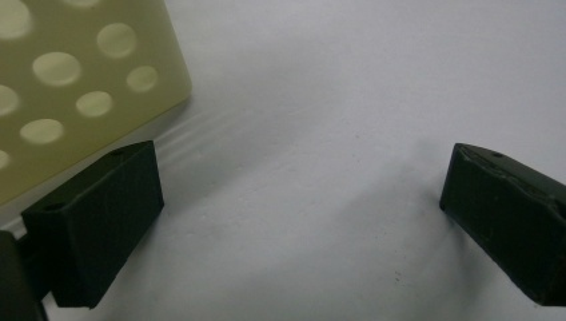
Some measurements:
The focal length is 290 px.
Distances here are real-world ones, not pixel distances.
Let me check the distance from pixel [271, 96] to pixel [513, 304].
about 102 mm
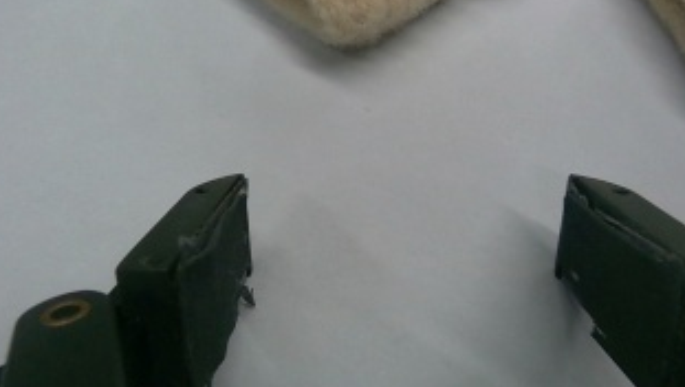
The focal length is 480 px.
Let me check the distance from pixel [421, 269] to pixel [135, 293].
about 62 mm
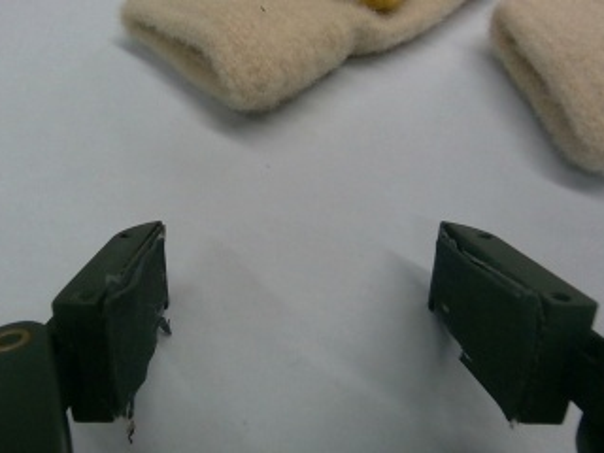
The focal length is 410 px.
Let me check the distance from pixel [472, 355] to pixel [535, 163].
about 84 mm
